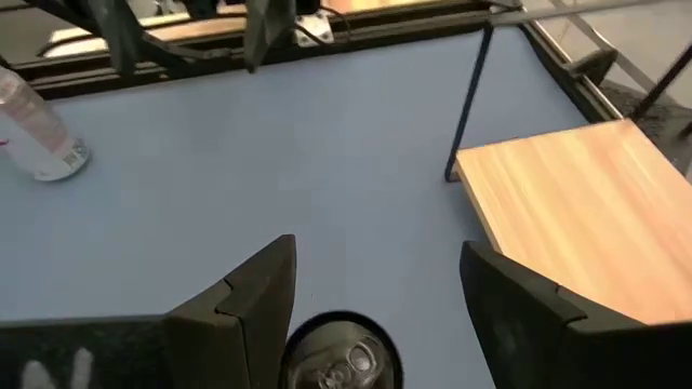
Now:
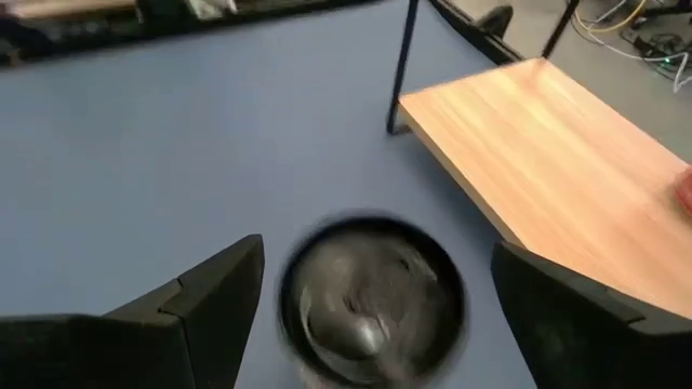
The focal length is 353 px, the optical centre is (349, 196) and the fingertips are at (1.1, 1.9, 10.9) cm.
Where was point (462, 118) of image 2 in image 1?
[514, 181]
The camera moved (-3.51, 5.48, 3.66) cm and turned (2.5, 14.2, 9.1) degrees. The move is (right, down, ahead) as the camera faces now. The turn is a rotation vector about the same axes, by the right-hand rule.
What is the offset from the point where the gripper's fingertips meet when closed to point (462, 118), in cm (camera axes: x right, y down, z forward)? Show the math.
Match in image 1: (514, 181)
Lens distortion: small
Without the rotation = (514, 181) rotated by (-2.5, -14.2, -9.1) degrees = (414, 180)
Parallax in y = 180 - 118 = 62 px
Pixels from centre = 180 - 196 = -16 px
Depth = (focal length · move down - pixels from centre · move ahead) / parallax = (353 · 5.48 - (-16) · 3.66) / 62 = (1934.44 - (-58.56)) / 62 = 1993 / 62 = 32.1 cm
Right of the camera = (x - centre x) · depth / focal length = (462 - 349) · 32.1 / 353 = 10.3 cm
Down from the camera = (y - centre y) · depth / focal length = (118 - 196) · 32.1 / 353 = -7.1 cm
Offset = (right, down, depth) - fingertips = (10.3, -7.1, 32.1) - (1.1, 1.9, 10.9) = (9.2, -9.0, 21.2) cm
Between the fingers? no
